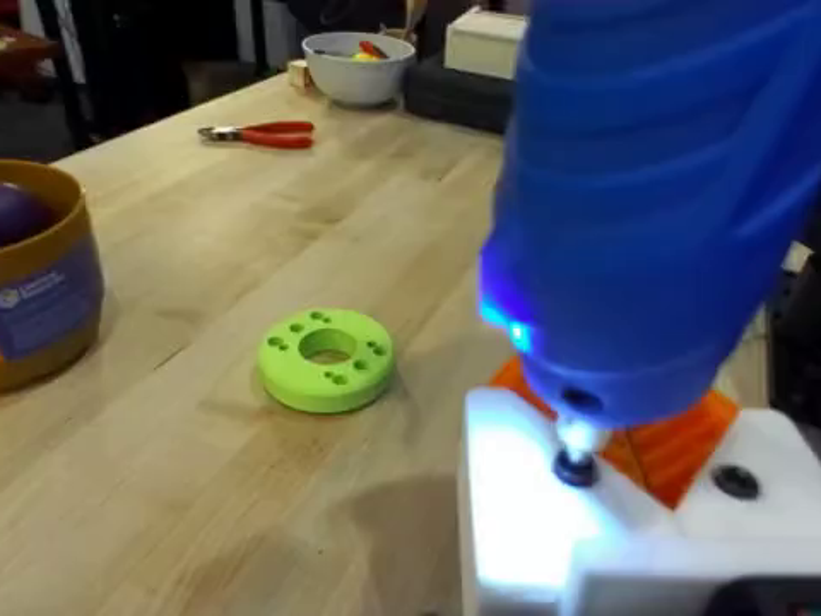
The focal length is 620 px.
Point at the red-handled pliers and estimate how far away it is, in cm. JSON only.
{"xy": [288, 136], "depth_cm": 74.2}
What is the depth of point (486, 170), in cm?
72.4
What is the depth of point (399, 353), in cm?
44.2
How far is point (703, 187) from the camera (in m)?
0.081
